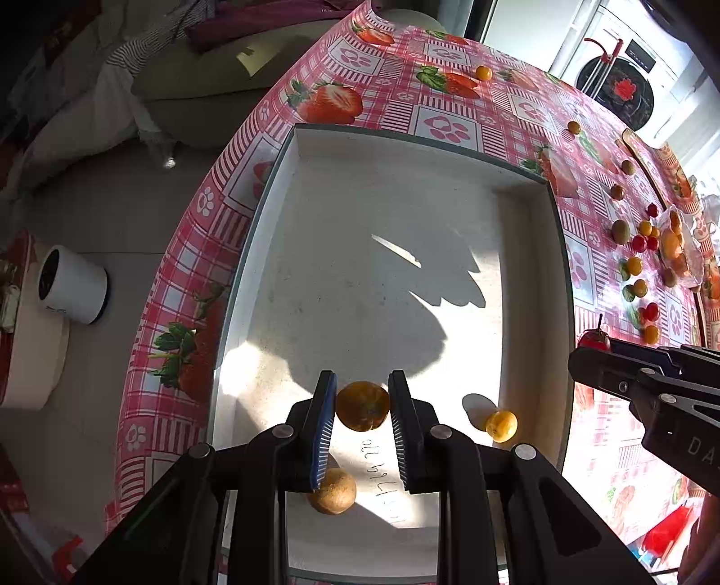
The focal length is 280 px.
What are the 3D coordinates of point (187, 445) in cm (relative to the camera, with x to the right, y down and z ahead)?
(-11.6, 9.2, 14.1)

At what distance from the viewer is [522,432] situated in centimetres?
15.7

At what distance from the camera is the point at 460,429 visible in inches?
6.13

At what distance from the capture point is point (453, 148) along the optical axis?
6.98 inches

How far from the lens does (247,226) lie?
182mm

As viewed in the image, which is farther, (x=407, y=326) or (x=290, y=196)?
(x=290, y=196)

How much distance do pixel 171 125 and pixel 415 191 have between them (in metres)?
1.038

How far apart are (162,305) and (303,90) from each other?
0.236 meters

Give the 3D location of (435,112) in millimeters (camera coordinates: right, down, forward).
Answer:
(79, -211, 240)

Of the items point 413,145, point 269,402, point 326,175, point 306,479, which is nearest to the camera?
point 306,479

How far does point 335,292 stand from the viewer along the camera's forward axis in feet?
0.575

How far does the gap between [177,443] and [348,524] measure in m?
0.123

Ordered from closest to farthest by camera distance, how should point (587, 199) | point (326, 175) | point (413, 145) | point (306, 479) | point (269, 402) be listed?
point (306, 479) → point (269, 402) → point (413, 145) → point (326, 175) → point (587, 199)

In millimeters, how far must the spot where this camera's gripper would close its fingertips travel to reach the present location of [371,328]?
46

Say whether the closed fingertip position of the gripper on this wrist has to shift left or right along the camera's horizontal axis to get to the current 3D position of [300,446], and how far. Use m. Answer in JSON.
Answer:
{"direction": "left", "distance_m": 0.019}

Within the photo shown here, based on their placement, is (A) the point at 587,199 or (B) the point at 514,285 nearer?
(B) the point at 514,285

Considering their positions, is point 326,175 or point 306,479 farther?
point 326,175

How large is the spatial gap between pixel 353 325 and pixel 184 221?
0.396 feet

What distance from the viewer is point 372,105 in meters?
0.236

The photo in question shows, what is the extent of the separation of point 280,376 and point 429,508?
0.424ft

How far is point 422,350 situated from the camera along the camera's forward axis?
0.552ft

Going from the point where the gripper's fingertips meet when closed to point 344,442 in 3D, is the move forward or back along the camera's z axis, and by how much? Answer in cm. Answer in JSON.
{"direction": "forward", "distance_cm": 2.1}

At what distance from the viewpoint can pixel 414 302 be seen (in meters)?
0.176

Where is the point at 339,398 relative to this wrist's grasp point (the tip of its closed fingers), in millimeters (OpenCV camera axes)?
(-10, 6, -12)

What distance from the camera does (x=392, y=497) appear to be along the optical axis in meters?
0.143

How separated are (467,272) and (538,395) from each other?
0.343 ft

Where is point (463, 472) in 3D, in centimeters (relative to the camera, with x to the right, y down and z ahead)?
(2.7, 4.4, 6.1)
